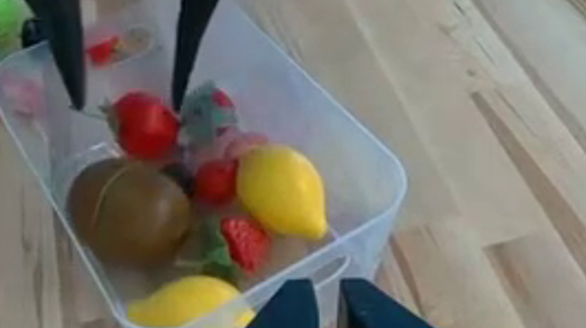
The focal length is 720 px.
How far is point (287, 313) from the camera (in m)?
0.091
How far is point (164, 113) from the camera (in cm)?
40.7
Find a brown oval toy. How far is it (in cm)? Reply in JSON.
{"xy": [126, 205], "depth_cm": 35.4}
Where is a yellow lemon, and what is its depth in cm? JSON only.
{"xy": [278, 177], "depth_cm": 33.1}
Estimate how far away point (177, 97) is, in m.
0.410
